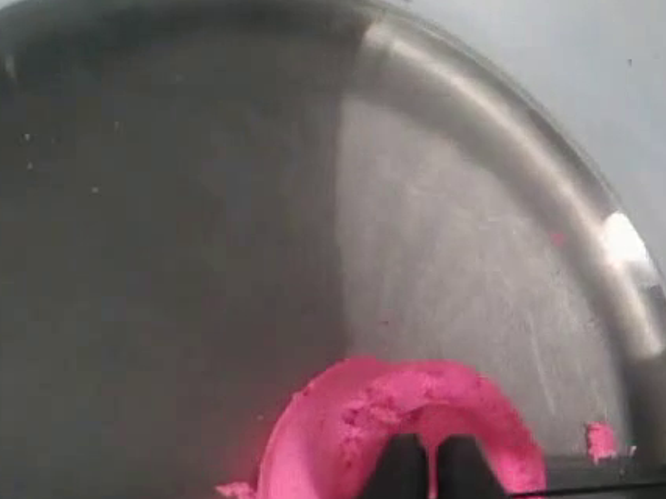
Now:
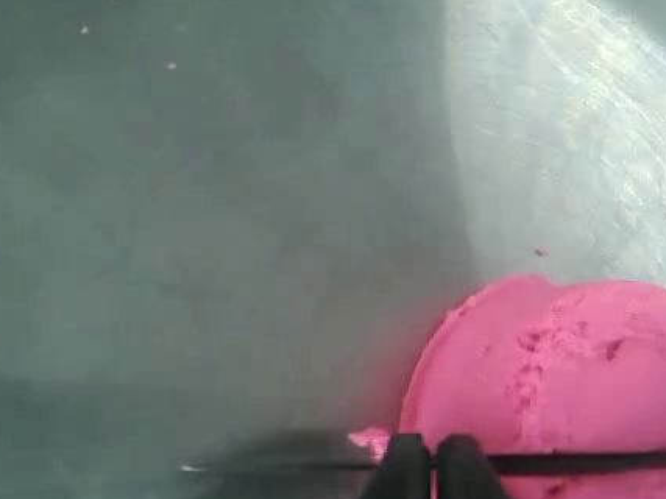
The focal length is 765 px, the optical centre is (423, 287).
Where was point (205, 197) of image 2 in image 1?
[119, 287]
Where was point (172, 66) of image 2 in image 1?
[95, 193]
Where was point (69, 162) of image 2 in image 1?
[17, 264]
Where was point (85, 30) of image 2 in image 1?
[31, 170]
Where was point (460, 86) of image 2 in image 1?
[320, 201]
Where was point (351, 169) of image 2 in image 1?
[233, 264]
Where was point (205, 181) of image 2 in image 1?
[119, 275]
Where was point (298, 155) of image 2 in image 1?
[192, 254]
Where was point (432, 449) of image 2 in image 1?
on the gripper
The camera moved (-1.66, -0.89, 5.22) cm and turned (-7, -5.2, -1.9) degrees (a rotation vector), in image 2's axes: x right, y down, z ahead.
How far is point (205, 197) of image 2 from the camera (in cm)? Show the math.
Match in image 1: (119, 287)
Lens distortion: small
Without the rotation = (119, 287) rotated by (7, 5.2, 1.9) degrees = (196, 186)
Parallax in y = 186 - 197 = -11 px
Pixels from centre = 186 - 287 = -101 px
Depth = (focal length · move down - pixels from centre · move ahead) / parallax = (765 · (-0.89) - (-101) · 5.22) / (-11) = (-680.85 - (-527.22)) / (-11) = -153.63 / (-11) = 14.0 cm
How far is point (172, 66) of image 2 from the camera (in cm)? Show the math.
Match in image 1: (95, 193)
Lens distortion: small
Without the rotation = (95, 193) rotated by (7, 5.2, 1.9) degrees = (173, 91)
Parallax in y = 91 - 66 = 25 px
Pixels from centre = 91 - 287 = -196 px
Depth = (focal length · move down - pixels from centre · move ahead) / parallax = (765 · (-0.89) - (-196) · 5.22) / 25 = (-680.85 - (-1023.12)) / 25 = 342.27 / 25 = 13.7 cm
